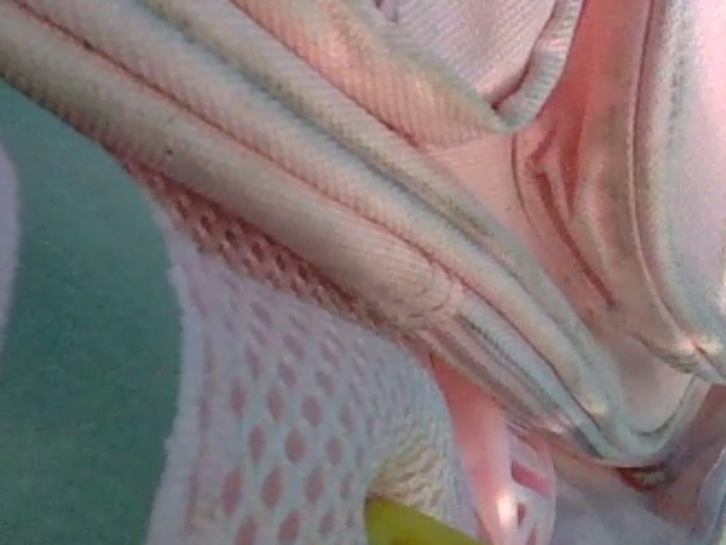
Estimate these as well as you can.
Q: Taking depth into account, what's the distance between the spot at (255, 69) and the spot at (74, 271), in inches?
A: Approximately 1.4 inches.
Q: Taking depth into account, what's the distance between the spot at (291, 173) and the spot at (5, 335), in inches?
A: Approximately 1.7 inches.
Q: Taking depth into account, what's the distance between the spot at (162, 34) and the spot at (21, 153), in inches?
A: Approximately 1.0 inches.
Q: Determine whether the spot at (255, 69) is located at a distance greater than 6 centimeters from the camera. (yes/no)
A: Yes.
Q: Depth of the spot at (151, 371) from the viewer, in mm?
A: Approximately 54 millimeters.
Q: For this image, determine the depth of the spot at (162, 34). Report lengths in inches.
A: Approximately 2.9 inches.
